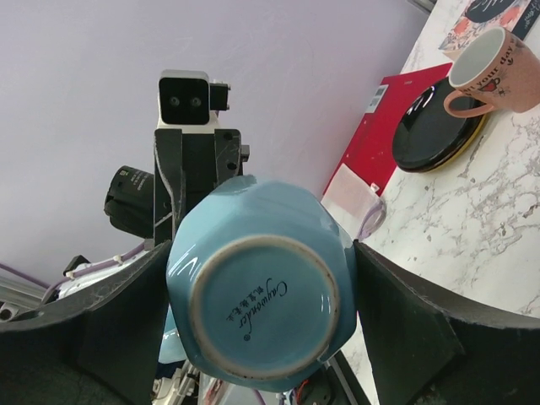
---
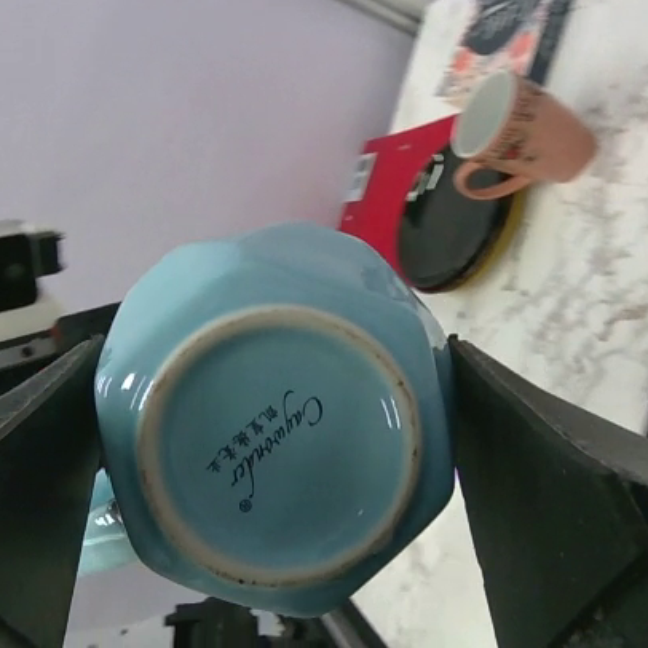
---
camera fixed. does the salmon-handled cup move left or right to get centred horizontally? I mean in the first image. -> Left.
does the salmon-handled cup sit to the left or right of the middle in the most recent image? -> Right.
